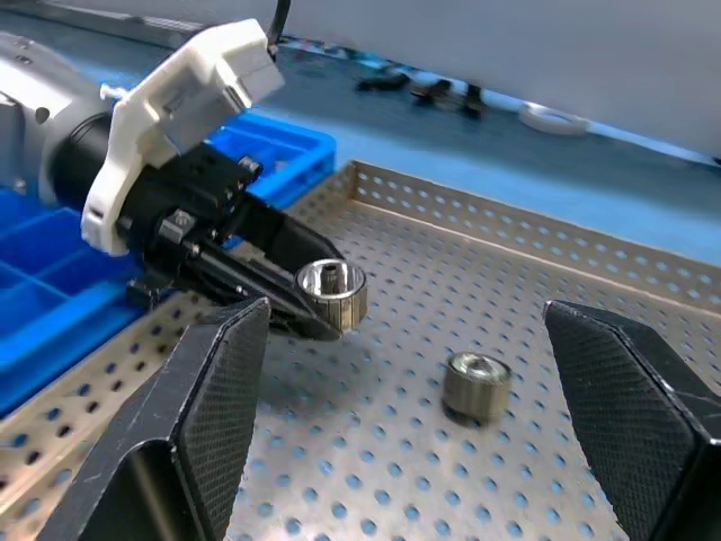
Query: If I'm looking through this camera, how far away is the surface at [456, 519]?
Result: 20.0 centimetres
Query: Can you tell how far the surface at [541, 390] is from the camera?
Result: 26.0 centimetres
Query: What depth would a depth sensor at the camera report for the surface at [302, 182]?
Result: 35.5 centimetres
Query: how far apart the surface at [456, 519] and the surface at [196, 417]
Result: 17.8 centimetres
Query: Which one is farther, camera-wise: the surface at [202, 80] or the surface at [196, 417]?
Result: The surface at [202, 80]
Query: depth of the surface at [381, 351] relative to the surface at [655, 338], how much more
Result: 20.0 centimetres
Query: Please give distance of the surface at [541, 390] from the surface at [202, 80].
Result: 23.9 centimetres
